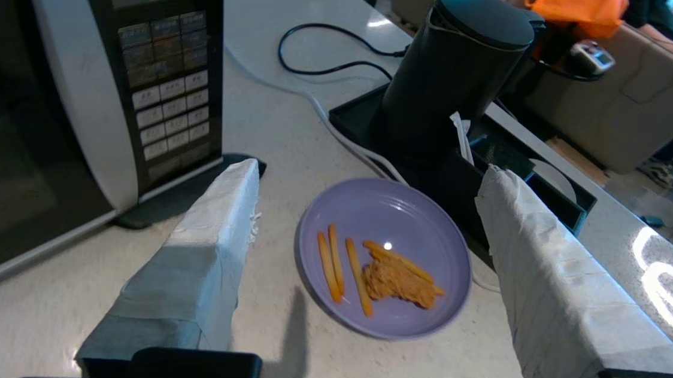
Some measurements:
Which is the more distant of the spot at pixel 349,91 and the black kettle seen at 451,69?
the spot at pixel 349,91
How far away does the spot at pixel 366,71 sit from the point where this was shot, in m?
0.674 m
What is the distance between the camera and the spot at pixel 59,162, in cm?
26.9 cm
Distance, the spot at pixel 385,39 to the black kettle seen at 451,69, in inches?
15.0 in
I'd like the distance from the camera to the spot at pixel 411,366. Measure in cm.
37.1 cm
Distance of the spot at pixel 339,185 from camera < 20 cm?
no
